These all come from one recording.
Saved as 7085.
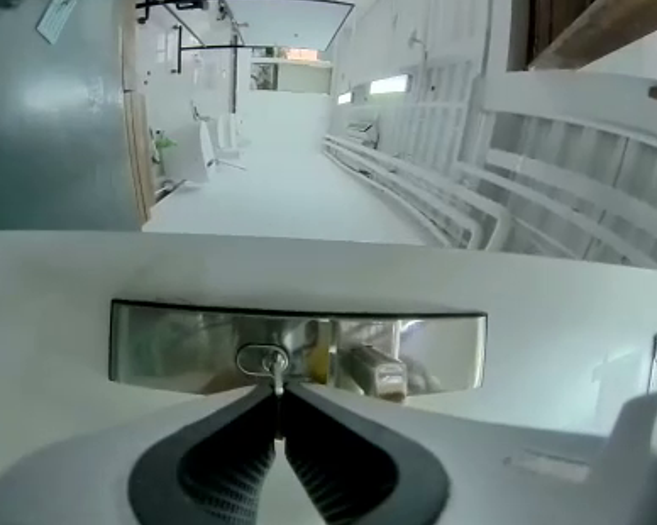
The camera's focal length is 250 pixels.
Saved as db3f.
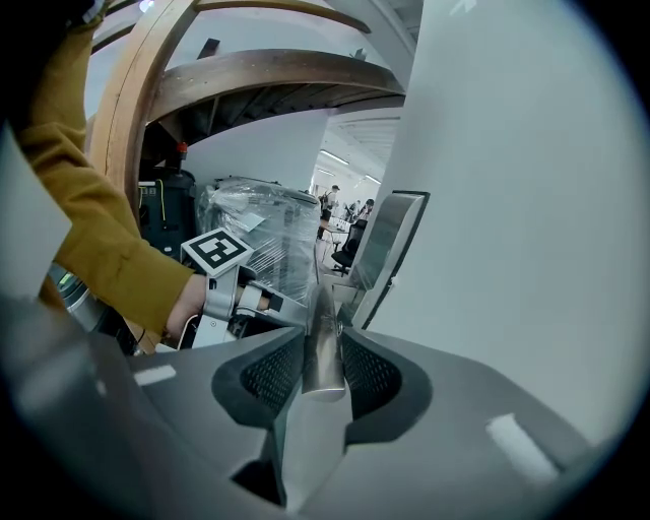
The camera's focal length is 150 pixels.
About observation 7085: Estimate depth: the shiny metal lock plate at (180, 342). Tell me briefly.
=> Depth: 16.7 centimetres.
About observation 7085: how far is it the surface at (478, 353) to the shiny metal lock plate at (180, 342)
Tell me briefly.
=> Somewhere around 27.3 centimetres.
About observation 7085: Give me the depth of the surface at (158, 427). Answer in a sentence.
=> Its depth is about 6.1 centimetres.
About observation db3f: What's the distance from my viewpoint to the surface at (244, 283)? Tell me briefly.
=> 16.7 centimetres from the camera.
